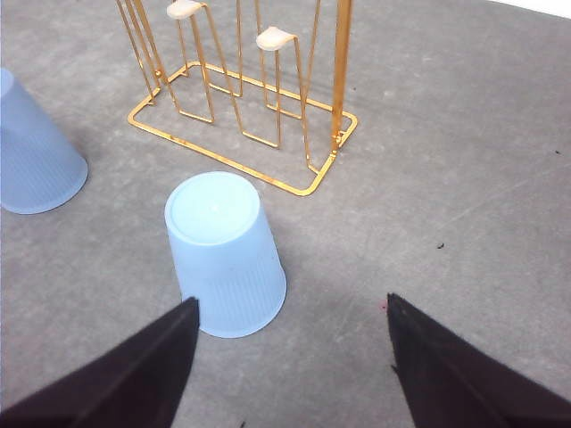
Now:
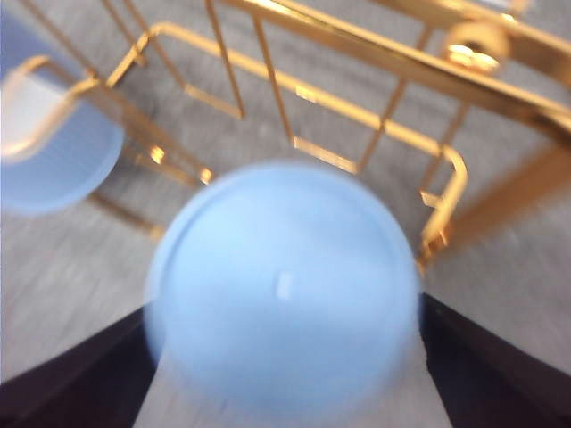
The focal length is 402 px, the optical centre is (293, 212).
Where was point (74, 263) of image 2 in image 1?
[138, 157]
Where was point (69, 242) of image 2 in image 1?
[135, 148]
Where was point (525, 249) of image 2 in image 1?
[389, 152]
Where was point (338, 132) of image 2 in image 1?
[293, 106]
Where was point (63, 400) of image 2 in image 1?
on the gripper
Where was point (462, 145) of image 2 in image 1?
[357, 112]
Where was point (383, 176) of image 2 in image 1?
[316, 123]
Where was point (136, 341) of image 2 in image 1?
on the gripper
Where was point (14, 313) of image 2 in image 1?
[96, 179]
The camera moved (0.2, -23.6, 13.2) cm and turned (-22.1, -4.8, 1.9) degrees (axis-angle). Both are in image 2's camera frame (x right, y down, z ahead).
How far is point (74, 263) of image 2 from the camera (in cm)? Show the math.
Same point in image 1: (138, 157)
Lens distortion: small
Without the rotation = (138, 157) rotated by (22.1, 4.8, -1.9) degrees = (153, -9)
Parallax in y = -9 - 263 = -272 px
Pixels from centre = -9 - 212 = -221 px
Depth = (focal length × move down - pixels from centre × move ahead) / parallax = (402 × (-23.6) - (-221) × 13.2) / (-272) = (-9487.2 - (-2917.2)) / (-272) = -6570 / (-272) = 24.2 cm
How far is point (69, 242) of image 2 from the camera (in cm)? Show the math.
Same point in image 1: (135, 148)
Lens distortion: small
Without the rotation = (135, 148) rotated by (22.1, 4.8, -1.9) degrees = (148, -20)
Parallax in y = -20 - 242 = -262 px
Pixels from centre = -20 - 212 = -232 px
Depth = (focal length × move down - pixels from centre × move ahead) / parallax = (402 × (-23.6) - (-232) × 13.2) / (-262) = (-9487.2 - (-3062.4)) / (-262) = -6424.8 / (-262) = 24.5 cm
